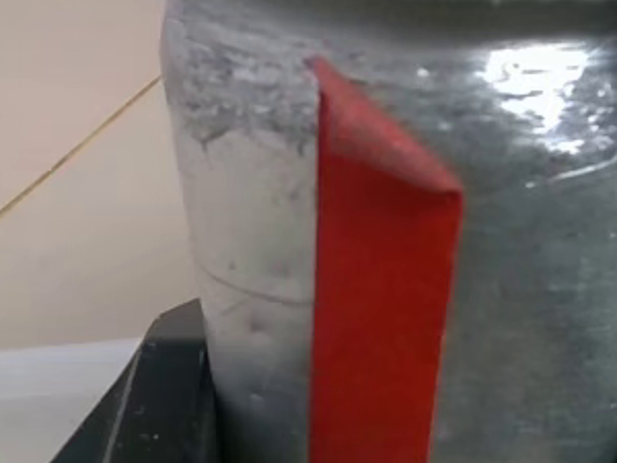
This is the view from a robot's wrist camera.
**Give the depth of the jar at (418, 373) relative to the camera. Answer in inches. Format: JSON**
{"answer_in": 2.3}

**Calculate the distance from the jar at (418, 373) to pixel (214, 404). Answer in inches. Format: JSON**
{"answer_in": 0.9}

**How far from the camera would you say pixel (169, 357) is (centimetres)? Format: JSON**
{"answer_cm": 7.5}

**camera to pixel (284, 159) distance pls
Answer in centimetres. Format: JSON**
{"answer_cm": 5.8}

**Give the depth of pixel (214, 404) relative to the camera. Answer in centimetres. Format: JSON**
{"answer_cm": 7.4}

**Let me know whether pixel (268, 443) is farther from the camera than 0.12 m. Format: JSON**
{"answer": false}

